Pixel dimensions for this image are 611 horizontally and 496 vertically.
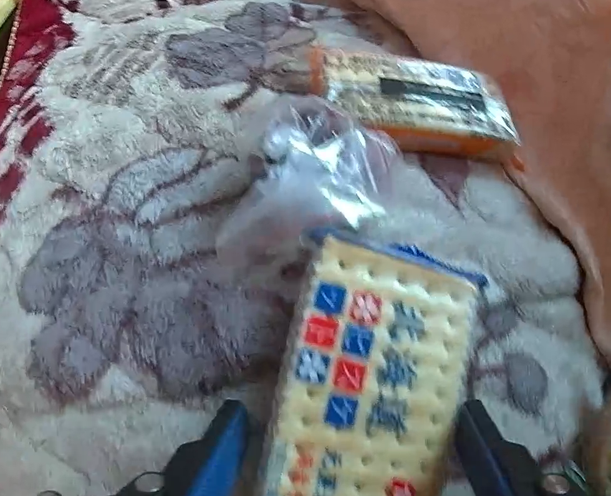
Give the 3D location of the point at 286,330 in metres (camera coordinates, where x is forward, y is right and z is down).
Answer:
(0.126, -0.007, 0.027)

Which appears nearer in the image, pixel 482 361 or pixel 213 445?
pixel 213 445

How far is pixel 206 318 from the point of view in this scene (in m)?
0.126

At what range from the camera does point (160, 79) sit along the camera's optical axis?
205 mm

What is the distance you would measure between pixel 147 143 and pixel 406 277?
14.3cm

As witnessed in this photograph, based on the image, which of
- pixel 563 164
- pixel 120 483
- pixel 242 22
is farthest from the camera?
pixel 242 22

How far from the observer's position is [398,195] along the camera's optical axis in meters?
0.172

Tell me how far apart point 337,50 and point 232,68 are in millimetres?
65

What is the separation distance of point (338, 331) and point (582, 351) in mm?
132

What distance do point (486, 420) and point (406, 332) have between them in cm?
3.6

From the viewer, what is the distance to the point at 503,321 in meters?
0.149

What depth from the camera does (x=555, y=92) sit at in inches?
7.23

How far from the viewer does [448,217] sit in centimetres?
17.0

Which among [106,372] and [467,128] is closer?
[106,372]

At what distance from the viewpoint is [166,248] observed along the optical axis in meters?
0.148

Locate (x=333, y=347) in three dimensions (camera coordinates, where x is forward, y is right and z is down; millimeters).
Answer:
(105, 8, 28)

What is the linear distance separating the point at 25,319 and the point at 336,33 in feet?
0.858

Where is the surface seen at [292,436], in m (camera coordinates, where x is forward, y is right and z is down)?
(0.094, -0.004, 0.050)

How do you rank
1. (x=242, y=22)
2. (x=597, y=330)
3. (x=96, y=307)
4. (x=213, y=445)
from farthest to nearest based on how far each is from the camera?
1. (x=242, y=22)
2. (x=597, y=330)
3. (x=96, y=307)
4. (x=213, y=445)

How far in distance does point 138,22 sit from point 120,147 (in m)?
0.153

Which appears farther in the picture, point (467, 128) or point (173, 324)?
point (467, 128)

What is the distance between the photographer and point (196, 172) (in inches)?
6.63

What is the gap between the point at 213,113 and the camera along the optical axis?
18.9cm
